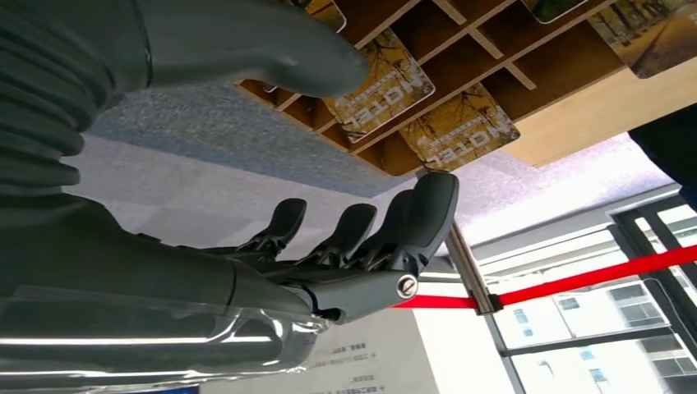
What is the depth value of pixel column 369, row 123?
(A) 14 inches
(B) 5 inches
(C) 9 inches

C

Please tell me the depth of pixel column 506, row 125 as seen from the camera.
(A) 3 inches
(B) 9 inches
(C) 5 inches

B

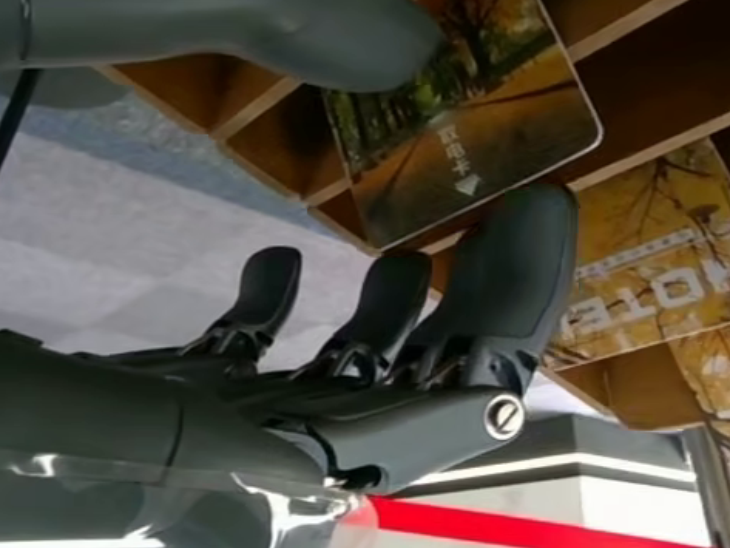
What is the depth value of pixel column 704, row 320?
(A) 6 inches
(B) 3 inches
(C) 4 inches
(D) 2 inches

A

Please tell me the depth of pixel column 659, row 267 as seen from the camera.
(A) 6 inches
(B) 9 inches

A

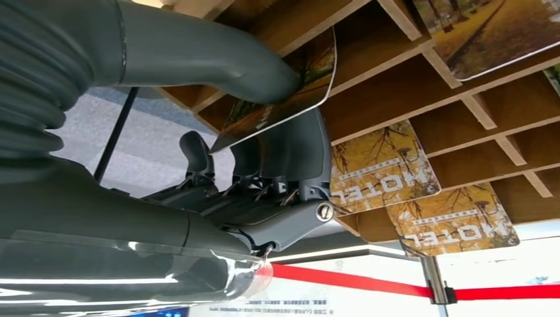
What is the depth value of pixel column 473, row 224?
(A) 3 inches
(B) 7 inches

B

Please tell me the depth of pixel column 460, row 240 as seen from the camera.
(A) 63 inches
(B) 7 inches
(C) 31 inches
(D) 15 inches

B

